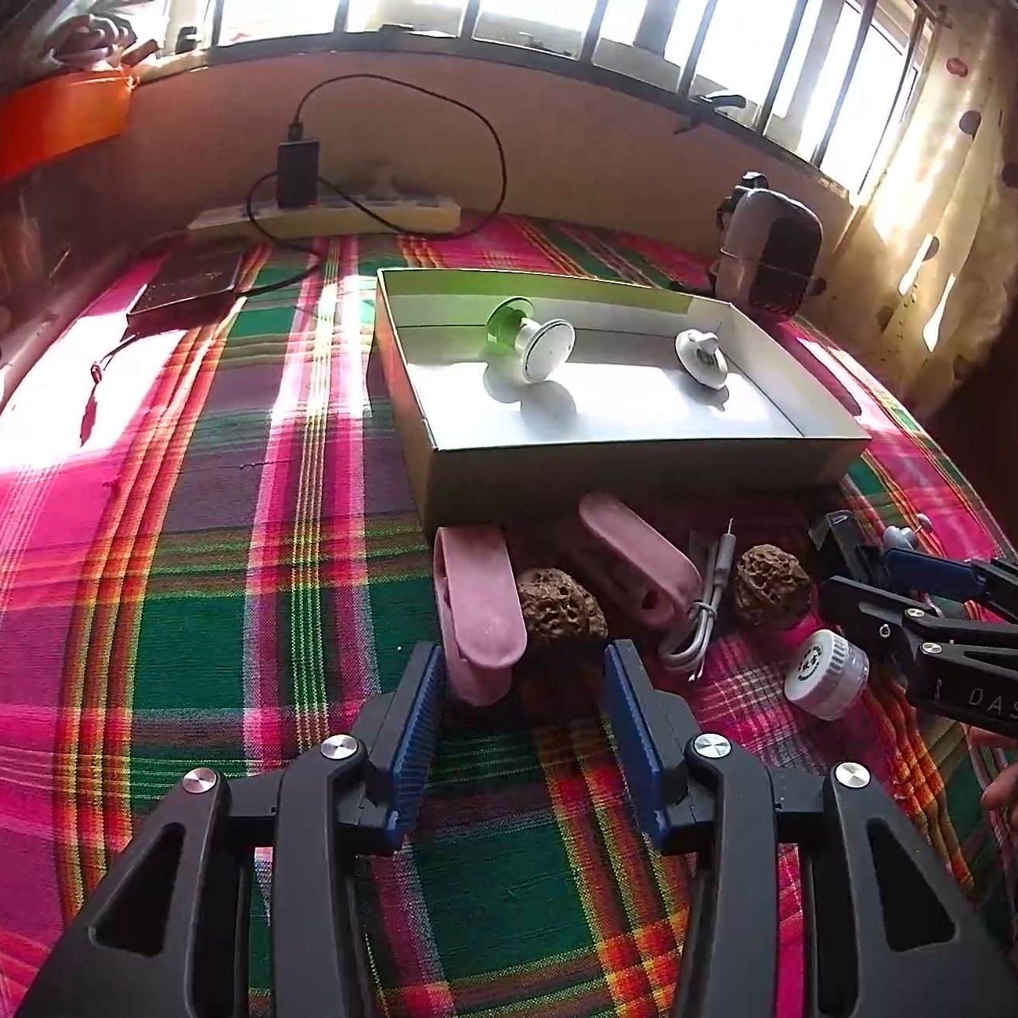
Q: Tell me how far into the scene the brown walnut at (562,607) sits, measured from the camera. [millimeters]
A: 124 millimeters
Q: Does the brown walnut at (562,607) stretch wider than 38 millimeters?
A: No
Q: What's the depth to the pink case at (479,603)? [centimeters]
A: 11.8 centimeters
